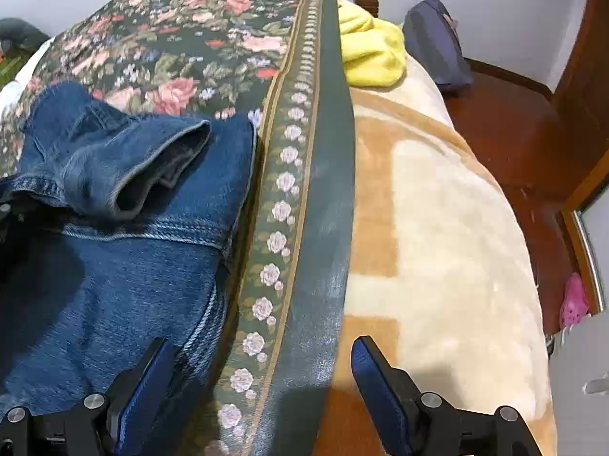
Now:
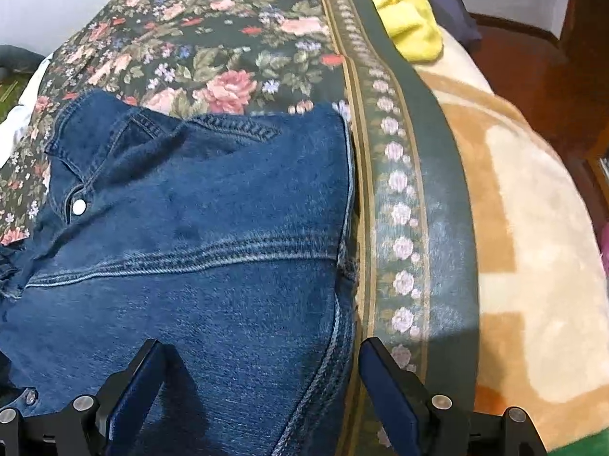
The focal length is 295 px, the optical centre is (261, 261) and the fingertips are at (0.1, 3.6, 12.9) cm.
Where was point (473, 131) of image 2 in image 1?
[381, 142]
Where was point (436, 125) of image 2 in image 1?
[342, 135]
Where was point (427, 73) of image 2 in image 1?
[363, 93]
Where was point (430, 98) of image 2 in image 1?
[348, 112]
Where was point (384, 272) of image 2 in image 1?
[254, 262]
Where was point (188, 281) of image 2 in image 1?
[100, 248]
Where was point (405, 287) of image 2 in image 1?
[270, 278]
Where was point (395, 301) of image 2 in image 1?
[259, 290]
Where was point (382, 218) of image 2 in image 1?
[263, 214]
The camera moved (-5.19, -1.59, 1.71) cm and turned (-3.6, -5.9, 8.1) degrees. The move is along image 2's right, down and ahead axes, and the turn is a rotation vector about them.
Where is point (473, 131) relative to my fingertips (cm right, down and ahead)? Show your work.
Same point in image 1: (381, 142)
Lens distortion: too large to triangulate
Depth by eye ≈ 13.5 cm
Right of the camera ≈ 13.2 cm
Down from the camera ≈ -8.1 cm
From the fingertips = (right, down, depth) − fingertips = (13.2, -8.1, 13.5) − (0.1, 3.6, 12.9) = (13.1, -11.7, 0.6) cm
Between the fingers? no
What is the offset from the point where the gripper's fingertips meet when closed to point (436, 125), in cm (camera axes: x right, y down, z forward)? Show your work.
Same point in image 1: (342, 135)
Lens distortion: too large to triangulate
Depth by eye ≈ 14.3 cm
Right of the camera ≈ 10.7 cm
Down from the camera ≈ -8.4 cm
From the fingertips = (right, down, depth) − fingertips = (10.7, -8.4, 14.3) − (0.1, 3.6, 12.9) = (10.6, -12.0, 1.4) cm
Between the fingers? no
